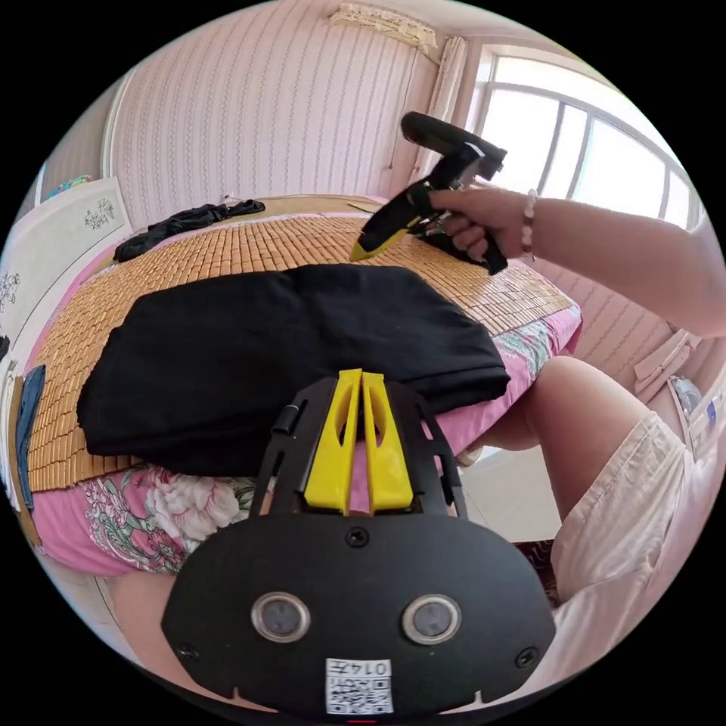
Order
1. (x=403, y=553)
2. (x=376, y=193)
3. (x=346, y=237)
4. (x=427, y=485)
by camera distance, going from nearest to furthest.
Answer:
(x=403, y=553) → (x=427, y=485) → (x=346, y=237) → (x=376, y=193)

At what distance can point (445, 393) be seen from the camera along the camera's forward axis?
0.239 meters

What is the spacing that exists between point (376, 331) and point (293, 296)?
0.440ft

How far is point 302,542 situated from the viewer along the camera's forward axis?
0.043 m

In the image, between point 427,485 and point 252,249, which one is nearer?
point 427,485

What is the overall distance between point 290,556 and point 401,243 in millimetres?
805

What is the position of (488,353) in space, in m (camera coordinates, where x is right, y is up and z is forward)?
(0.181, 0.026, 0.285)

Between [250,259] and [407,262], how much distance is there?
41.2 cm

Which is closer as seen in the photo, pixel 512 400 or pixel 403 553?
pixel 403 553

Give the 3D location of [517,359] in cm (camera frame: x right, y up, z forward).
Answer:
(28.3, 2.1, 34.1)

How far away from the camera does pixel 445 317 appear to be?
33.2cm

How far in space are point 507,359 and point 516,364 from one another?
0.088 feet

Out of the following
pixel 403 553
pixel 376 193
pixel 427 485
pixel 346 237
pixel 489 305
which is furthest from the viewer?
pixel 376 193

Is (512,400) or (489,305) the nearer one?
(512,400)

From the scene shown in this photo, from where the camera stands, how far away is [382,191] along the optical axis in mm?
1710

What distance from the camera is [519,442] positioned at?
45.4cm

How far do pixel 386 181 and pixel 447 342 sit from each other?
7.479 feet

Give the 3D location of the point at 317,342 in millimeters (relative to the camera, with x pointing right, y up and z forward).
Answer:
(-58, 33, 243)

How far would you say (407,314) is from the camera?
318mm

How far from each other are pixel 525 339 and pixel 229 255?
0.744 meters

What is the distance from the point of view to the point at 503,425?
0.468 m

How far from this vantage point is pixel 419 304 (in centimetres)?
34.6

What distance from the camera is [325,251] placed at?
1.667 feet
